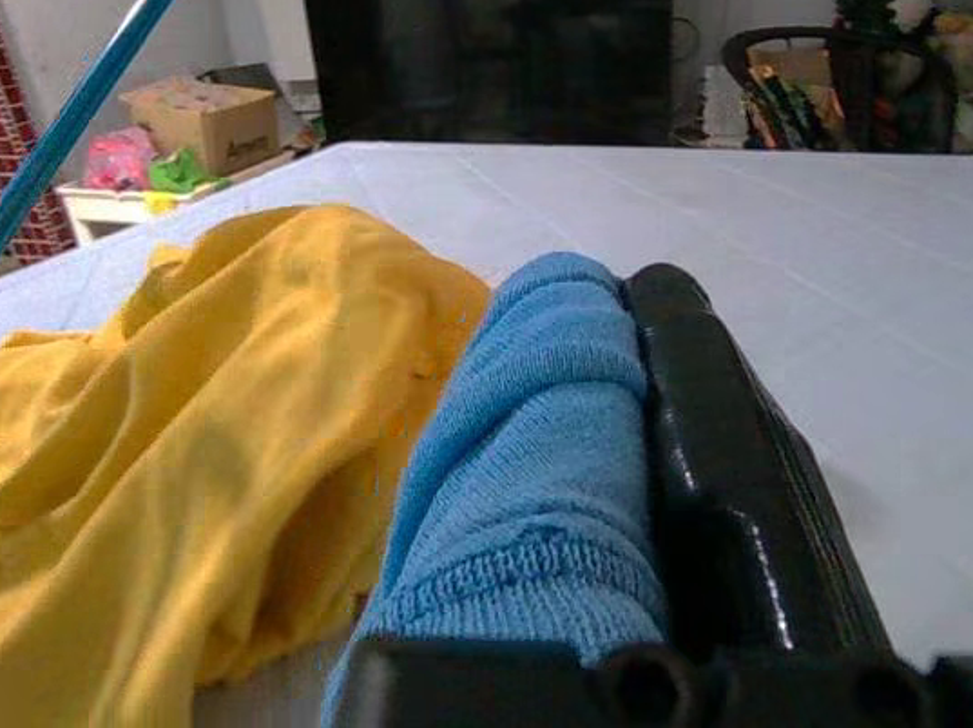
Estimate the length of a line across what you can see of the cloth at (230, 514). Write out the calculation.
Real size ≈ 15.8 cm
Edge pixels: (230, 221), (230, 678)
Size in pixels = 678 − 221 = 457 px
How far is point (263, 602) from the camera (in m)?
0.201
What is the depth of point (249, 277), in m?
0.243
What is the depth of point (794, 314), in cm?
42.9
